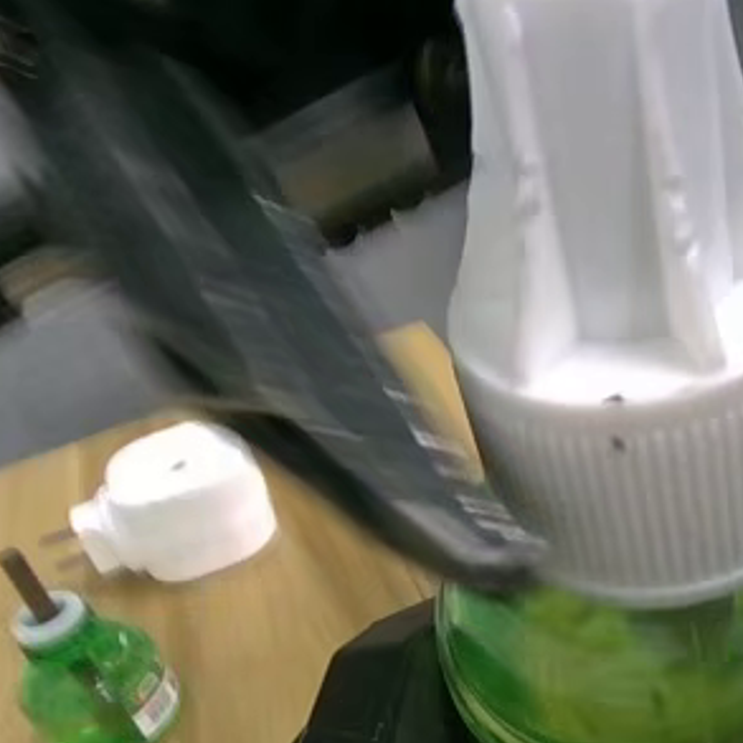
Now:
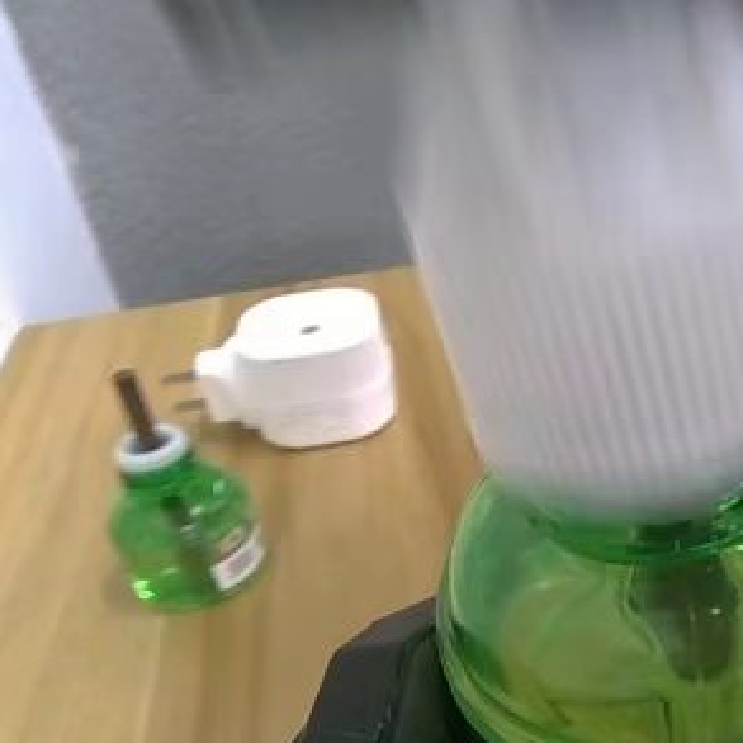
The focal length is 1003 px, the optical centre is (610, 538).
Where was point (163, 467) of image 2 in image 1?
[64, 633]
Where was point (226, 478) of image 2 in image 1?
[127, 628]
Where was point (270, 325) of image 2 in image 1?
[137, 470]
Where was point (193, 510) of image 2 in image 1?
[102, 667]
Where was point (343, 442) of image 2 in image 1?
[233, 566]
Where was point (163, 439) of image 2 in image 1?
[59, 606]
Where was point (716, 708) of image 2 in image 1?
moved
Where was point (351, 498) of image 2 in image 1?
[252, 620]
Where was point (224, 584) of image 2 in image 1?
[147, 731]
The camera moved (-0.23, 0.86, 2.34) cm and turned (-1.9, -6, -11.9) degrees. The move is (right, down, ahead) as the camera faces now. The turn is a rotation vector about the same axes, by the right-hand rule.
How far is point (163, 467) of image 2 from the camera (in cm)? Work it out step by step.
In image 1: (64, 633)
Lens distortion: too large to triangulate
Estimated depth ≈ 30.5 cm
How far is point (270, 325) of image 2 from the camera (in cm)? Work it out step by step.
In image 1: (137, 470)
Lens distortion: small
Without the rotation = (137, 470) rotated by (1.9, 6, 11.9) degrees = (284, 358)
Shift in y = 358 - 325 = 33 px
Pixels from centre = 358 - 538 = -180 px
Depth = (focal length * move down - pixels from centre * move ahead) / shift = (1003 * 0.86 - (-180) * 2.34) / 33 = (862.58 - (-421.2)) / 33 = 1283.78 / 33 = 38.9 cm
